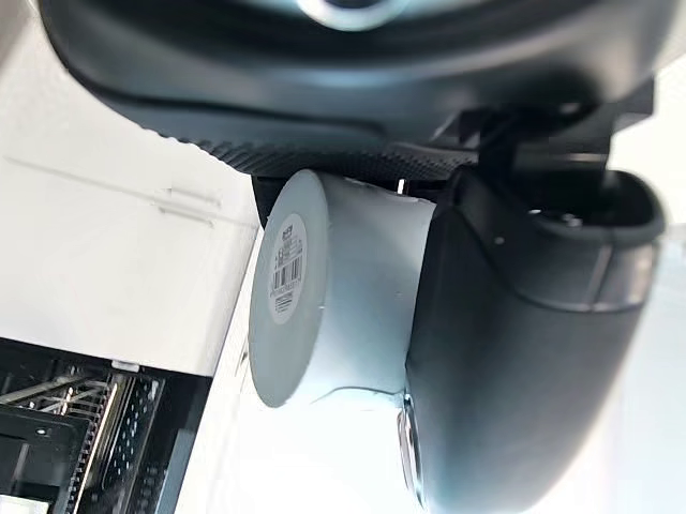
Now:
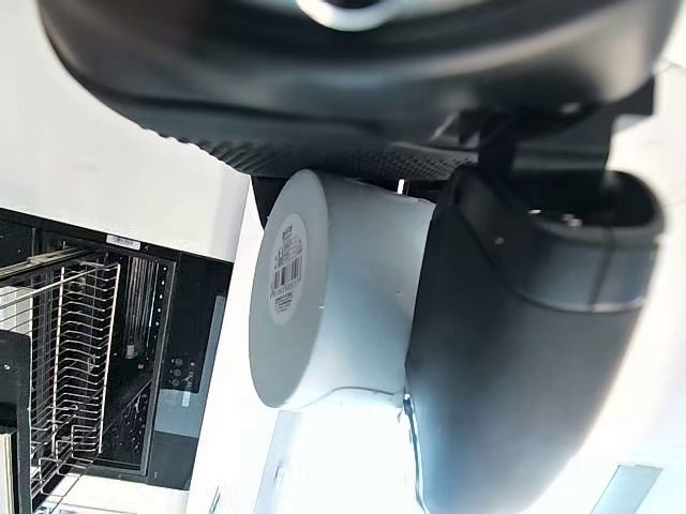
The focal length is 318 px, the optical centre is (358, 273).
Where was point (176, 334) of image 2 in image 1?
[149, 445]
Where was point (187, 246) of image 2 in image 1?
[170, 365]
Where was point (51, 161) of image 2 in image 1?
[74, 305]
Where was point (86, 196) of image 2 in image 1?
[96, 330]
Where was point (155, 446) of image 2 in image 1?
out of view
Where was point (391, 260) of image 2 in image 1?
moved
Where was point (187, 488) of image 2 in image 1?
out of view
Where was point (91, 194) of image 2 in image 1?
[100, 328]
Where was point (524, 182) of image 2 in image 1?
on the gripper
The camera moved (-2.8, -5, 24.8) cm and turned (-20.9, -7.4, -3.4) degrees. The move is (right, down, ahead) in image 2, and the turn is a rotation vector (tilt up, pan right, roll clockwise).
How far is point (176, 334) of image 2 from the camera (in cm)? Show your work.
Match in image 1: (149, 445)
Lens distortion: small
Without the rotation = (149, 445) rotated by (20.9, 7.4, 3.4) degrees = (216, 299)
Disparity in x = 216 − 176 = 40 px
Pixels from centre = 216 − 358 = -142 px
Depth = (focal length × move right − pixels from centre × move ahead) ÷ disparity = (318 × (-2.8) − (-142) × 24.8) ÷ 40 = (-890.4 − (-3521.6)) ÷ 40 = 2631.2 ÷ 40 = 65.8 cm
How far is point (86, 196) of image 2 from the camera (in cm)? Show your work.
Match in image 1: (96, 330)
Lens distortion: small
Without the rotation = (96, 330) rotated by (20.9, 7.4, 3.4) degrees = (157, 199)
Disparity in x = 157 − 86 = 71 px
Pixels from centre = 157 − 358 = -201 px
Depth = (focal length × move right − pixels from centre × move ahead) ÷ disparity = (318 × (-2.8) − (-201) × 24.8) ÷ 71 = (-890.4 − (-4984.8)) ÷ 71 = 4094.4 ÷ 71 = 57.7 cm
